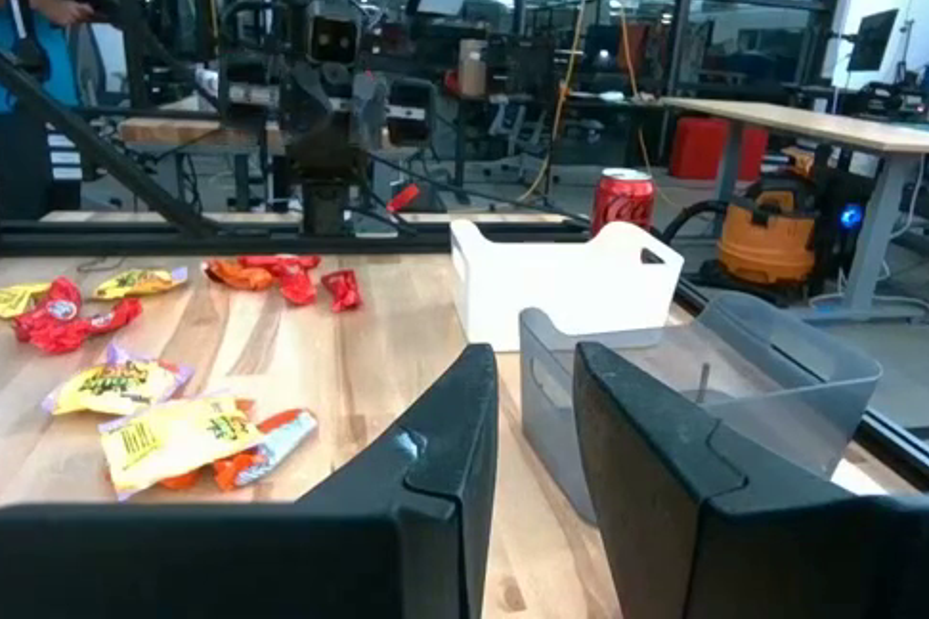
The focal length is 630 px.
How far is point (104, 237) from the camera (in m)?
0.691
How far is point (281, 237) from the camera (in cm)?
72.2
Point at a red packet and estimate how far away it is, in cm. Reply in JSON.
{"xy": [337, 281], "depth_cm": 61.4}
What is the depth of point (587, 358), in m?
0.100
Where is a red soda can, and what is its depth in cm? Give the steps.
Position in the image: (627, 186)
Edges: (595, 201), (652, 201)
Size in pixels = 652 − 595 = 57 px
Physical size ≈ 6.1 cm
Distance from the camera = focal length × physical size ÷ size in pixels = 630 × 6.1 ÷ 57 = 67.4 cm
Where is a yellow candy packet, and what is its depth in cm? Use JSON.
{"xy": [138, 283], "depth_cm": 58.5}
